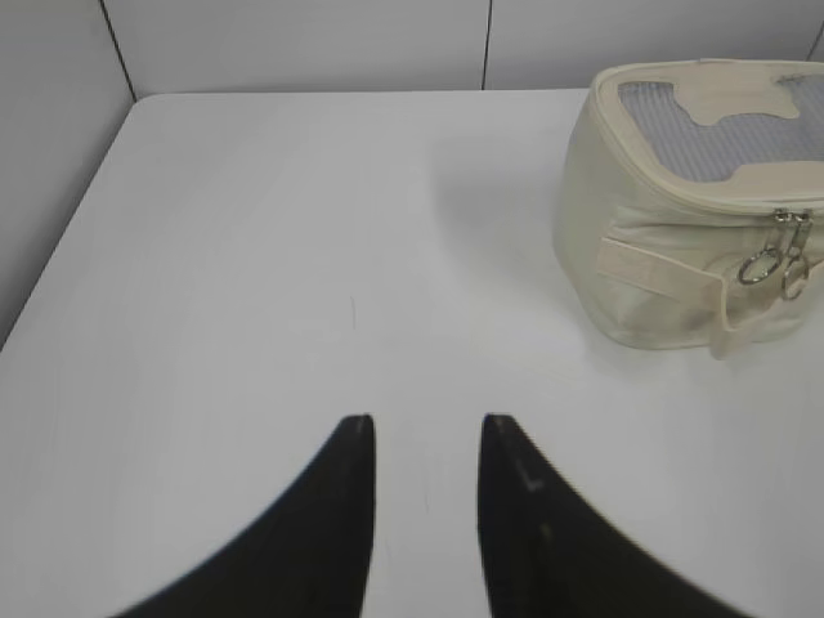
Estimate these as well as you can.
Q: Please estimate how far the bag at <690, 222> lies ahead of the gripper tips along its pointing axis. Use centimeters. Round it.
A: ~26 cm.
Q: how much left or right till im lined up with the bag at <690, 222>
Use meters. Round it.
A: Right 0.16 m.
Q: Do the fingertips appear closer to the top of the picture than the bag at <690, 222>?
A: No.
